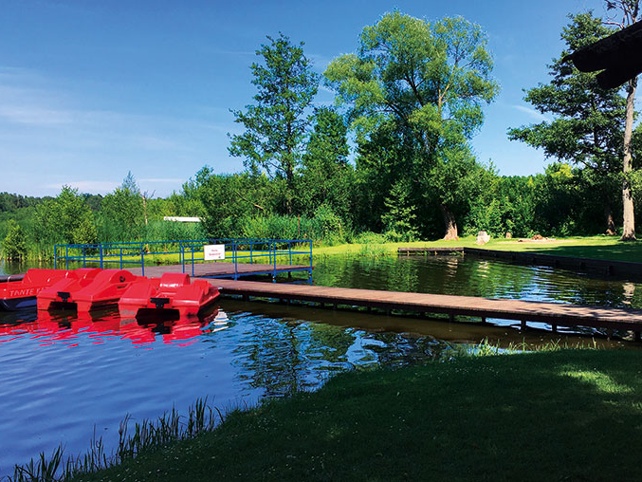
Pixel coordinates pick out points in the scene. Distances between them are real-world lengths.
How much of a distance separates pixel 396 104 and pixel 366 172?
6.46 metres

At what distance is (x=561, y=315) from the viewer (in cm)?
1056

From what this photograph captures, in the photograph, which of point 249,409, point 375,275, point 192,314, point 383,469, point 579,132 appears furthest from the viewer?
point 579,132

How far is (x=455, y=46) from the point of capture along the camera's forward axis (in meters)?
38.4

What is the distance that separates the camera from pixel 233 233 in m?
37.0

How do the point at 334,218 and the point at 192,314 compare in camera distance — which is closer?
the point at 192,314

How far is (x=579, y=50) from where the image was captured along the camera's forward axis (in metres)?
3.31

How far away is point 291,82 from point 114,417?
3973 cm

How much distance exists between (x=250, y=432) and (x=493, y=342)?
7063mm

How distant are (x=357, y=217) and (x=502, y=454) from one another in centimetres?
3931

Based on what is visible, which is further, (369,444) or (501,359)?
(501,359)

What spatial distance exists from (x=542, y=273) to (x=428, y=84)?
22901 mm

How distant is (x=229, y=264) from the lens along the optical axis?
23.0 m

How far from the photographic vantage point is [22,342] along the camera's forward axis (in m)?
11.5

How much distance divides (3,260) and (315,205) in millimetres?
22959

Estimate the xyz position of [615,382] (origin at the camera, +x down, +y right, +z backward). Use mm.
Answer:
(1679, 3496, -5513)

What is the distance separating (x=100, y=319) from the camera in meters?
13.9

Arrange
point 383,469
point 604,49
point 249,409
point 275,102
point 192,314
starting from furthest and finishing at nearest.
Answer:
point 275,102 → point 192,314 → point 249,409 → point 383,469 → point 604,49

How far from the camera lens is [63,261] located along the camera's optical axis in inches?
1205

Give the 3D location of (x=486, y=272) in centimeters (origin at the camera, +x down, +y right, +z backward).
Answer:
(147, 774, -2188)

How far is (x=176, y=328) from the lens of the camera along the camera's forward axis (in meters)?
12.6

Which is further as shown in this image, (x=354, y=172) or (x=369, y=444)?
(x=354, y=172)

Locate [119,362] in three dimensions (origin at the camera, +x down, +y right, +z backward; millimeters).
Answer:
(2401, -3958, -9522)
